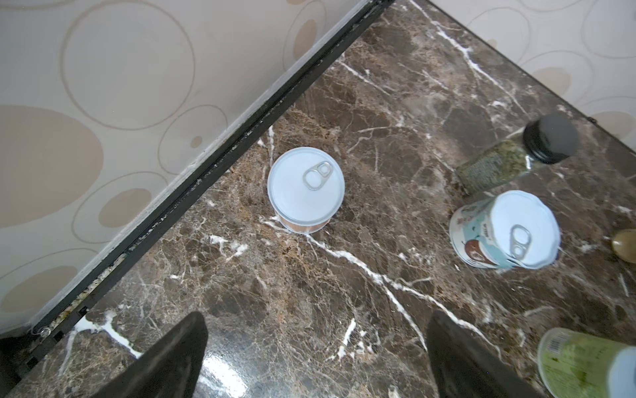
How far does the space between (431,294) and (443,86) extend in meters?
0.281

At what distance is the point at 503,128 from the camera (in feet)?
1.077

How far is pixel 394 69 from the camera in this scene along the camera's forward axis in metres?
0.336

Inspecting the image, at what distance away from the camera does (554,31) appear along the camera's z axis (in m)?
0.334

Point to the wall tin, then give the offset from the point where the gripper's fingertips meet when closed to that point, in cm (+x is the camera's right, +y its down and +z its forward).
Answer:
(306, 186), offset (-0.7, -6.3, 12.3)

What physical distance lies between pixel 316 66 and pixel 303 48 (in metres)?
0.033

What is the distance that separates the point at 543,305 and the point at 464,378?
31.0 centimetres

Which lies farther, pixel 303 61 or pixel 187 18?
pixel 303 61

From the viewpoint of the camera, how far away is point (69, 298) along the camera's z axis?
26.6 centimetres

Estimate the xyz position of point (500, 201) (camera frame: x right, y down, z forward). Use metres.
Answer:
(0.191, 0.002, 0.230)

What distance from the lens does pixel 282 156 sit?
222 mm

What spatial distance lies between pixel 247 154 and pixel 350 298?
0.672 ft

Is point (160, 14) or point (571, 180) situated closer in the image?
point (160, 14)

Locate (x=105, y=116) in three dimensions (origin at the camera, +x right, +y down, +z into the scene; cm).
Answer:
(-18.0, -6.7, 19.1)

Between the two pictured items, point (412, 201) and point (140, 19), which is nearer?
point (140, 19)

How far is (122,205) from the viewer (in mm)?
265

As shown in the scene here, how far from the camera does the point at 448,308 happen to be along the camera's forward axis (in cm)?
26.0

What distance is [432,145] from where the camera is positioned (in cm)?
31.0
